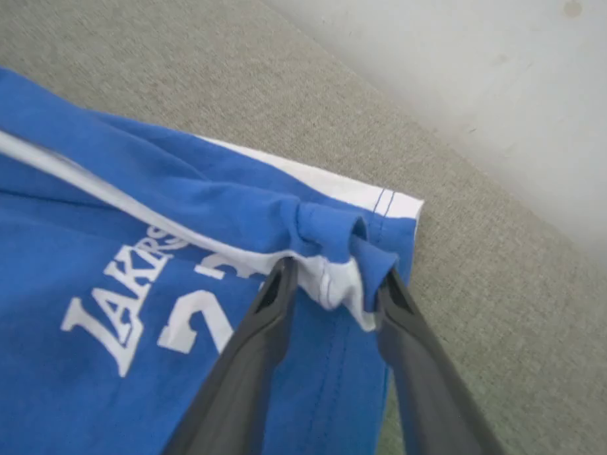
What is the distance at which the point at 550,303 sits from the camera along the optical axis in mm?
143

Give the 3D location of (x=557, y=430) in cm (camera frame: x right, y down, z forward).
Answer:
(10.1, 8.2, 11.8)

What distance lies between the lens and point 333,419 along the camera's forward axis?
110 mm

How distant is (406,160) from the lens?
0.173 meters

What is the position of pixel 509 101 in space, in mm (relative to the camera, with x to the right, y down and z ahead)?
(154, -95, 228)

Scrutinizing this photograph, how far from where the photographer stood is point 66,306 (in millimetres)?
111

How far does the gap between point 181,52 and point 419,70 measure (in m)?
0.187

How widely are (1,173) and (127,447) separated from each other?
11.1 cm

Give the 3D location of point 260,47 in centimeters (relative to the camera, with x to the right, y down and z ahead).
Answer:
(-2.5, -10.8, 19.4)

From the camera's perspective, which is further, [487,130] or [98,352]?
[487,130]

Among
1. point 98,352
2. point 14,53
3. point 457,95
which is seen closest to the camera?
point 98,352

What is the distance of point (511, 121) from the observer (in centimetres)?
23.6

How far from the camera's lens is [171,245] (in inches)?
5.06

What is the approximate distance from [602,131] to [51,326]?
12.21 inches

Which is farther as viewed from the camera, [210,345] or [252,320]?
[210,345]

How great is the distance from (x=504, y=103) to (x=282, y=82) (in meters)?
0.172

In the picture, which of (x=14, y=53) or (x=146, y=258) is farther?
(x=14, y=53)

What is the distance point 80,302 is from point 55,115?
0.242ft

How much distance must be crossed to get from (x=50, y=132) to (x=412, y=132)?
17.1 cm

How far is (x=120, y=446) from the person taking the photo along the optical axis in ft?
0.317

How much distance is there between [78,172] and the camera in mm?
128

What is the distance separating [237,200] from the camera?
128mm

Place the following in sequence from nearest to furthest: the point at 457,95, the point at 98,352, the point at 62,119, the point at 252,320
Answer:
the point at 252,320 → the point at 98,352 → the point at 62,119 → the point at 457,95
